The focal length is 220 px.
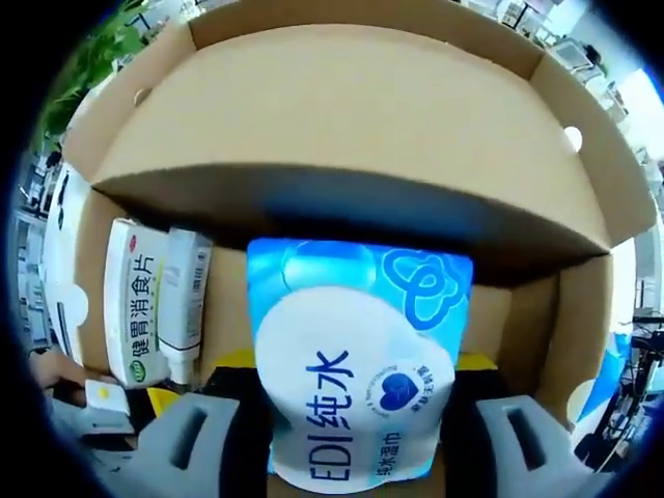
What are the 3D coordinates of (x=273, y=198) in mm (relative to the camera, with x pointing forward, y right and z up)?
(72, -26, 19)

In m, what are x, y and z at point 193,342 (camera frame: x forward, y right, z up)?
(0.112, -0.106, -0.061)

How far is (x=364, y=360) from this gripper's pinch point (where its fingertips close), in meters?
0.06

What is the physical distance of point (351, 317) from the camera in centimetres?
6.9

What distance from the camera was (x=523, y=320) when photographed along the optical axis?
0.11 meters

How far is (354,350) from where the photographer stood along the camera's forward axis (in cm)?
6.8

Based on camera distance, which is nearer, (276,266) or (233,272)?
(276,266)

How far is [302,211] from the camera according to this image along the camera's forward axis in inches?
3.13

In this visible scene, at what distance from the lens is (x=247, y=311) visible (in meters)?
0.13

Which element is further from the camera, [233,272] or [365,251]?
[233,272]

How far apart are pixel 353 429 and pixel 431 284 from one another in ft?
0.21

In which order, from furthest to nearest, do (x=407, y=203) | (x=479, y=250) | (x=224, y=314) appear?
(x=224, y=314)
(x=479, y=250)
(x=407, y=203)

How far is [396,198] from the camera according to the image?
60 millimetres

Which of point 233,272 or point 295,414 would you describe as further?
point 233,272

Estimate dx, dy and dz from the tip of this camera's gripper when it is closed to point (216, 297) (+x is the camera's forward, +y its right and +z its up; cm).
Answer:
(0.3, -10.4, 2.5)

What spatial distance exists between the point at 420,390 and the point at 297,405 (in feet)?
0.15

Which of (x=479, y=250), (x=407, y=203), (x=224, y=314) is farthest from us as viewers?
(x=224, y=314)

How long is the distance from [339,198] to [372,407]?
0.07 m

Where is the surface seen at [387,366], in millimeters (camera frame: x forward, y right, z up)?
(67, 13, -39)

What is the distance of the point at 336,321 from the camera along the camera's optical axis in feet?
0.23

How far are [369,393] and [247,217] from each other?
9.2 cm

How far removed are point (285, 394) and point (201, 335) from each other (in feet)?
0.35

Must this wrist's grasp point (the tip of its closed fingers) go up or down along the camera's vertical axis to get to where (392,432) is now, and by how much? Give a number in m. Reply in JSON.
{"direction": "down", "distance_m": 0.018}

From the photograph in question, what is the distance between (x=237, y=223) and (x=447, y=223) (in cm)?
10.2

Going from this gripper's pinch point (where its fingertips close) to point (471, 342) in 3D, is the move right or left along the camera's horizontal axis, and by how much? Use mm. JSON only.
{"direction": "right", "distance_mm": 74}

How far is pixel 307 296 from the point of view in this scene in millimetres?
69

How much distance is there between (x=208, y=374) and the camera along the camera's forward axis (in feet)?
0.40
